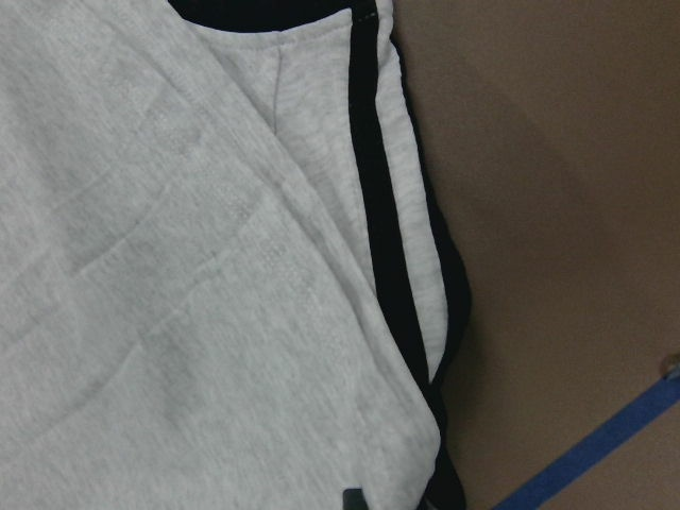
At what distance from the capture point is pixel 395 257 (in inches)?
7.73

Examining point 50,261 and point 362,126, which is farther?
point 50,261

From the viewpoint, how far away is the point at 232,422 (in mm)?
207

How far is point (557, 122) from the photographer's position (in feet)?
0.628

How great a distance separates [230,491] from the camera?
0.204 metres

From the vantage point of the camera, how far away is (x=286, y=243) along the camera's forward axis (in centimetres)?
20.3

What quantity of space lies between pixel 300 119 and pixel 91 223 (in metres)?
0.106

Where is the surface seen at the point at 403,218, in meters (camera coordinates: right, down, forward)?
(0.025, -0.014, 0.198)

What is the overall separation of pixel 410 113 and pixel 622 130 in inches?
3.18

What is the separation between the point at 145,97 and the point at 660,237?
22.0 centimetres

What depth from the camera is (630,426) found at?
0.184m

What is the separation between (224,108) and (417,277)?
0.110 m

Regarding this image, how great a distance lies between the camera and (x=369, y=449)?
177 mm

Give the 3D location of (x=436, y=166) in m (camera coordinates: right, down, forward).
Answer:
(0.038, -0.035, 0.199)

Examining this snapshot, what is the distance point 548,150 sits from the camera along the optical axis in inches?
7.55

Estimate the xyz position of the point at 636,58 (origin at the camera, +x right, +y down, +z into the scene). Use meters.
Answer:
(0.113, -0.074, 0.187)

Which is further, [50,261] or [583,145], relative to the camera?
[50,261]

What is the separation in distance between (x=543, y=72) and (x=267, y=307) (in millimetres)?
145

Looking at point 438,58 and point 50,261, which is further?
point 50,261

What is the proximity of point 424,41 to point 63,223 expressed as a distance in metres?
0.180

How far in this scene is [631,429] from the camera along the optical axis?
18.4 cm
